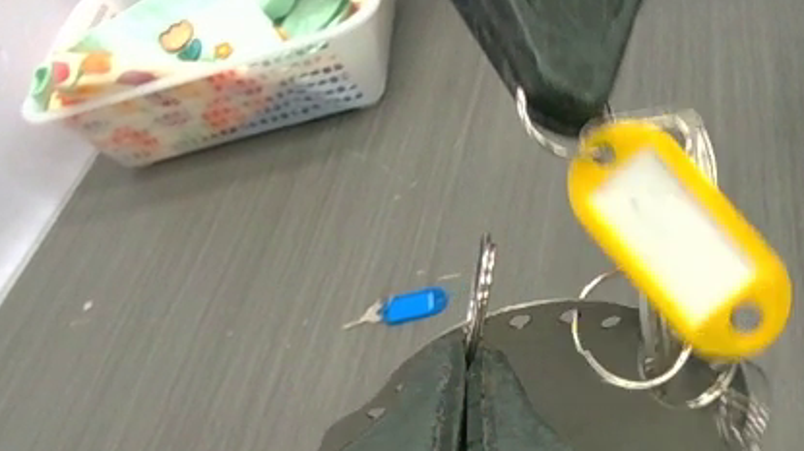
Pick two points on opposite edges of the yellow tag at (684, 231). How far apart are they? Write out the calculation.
Actual size ≈ 2.1 cm
Edges: (631, 280), (724, 197)
Apparent size = √((724 - 631)² + (280 - 197)²) = 125 px
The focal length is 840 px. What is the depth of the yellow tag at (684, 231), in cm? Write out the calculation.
Depth = focal length · actual size / apparent size = 840 · 2.1 / 125 = 14.1 cm
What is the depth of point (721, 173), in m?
0.580
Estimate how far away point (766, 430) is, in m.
0.450
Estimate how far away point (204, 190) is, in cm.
76.3
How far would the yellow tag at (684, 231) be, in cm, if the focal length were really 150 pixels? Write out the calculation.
Depth = focal length · actual size / apparent size = 150 · 2.1 / 125 = 2.5 cm
